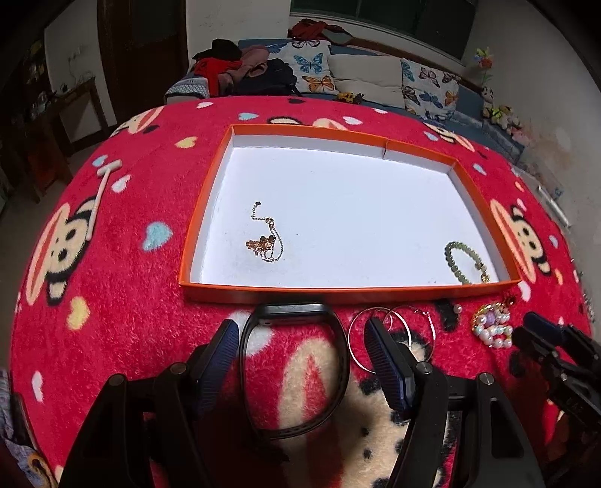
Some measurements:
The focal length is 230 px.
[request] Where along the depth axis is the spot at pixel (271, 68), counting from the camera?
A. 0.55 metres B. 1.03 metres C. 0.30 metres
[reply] B. 1.03 metres
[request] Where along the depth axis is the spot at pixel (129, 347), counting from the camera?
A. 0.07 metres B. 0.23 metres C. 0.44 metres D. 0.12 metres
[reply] D. 0.12 metres
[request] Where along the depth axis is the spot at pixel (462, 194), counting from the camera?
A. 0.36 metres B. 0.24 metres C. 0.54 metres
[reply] B. 0.24 metres
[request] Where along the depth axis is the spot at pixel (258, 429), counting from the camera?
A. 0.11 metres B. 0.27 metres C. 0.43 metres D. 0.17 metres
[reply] A. 0.11 metres
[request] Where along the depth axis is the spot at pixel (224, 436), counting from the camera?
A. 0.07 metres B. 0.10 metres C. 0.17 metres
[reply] B. 0.10 metres
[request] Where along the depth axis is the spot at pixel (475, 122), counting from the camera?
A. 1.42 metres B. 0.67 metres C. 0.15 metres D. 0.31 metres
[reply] A. 1.42 metres
